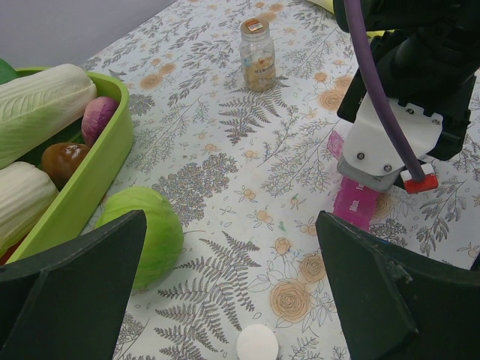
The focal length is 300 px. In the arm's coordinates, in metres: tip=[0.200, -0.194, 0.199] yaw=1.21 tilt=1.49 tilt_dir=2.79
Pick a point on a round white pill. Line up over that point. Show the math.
Round white pill: at (257, 344)
Going straight down, the gripper lands at: (256, 302)
Error right in the image ≈ 0.000 m
Error up in the image ≈ -0.039 m
Image right, in the arm's axes = (cos(yaw), sin(yaw)) = (cos(1.21), sin(1.21)) = (0.353, 0.936)
Image up, in the arm's axes = (-sin(yaw), cos(yaw)) = (-0.936, 0.353)
Move = error right × image right + error up × image up = 0.000 × (0.353, 0.936) + (-0.039) × (-0.936, 0.353) = (0.037, -0.014) m
Goal = tip + move = (0.200, -0.194) + (0.037, -0.014) = (0.237, -0.208) m
Distance to move = √(0.037² + (-0.014)²) = 0.040 m
Lined up before the move (within 0.02 m)? 0.040 ≥ 0.02, so no
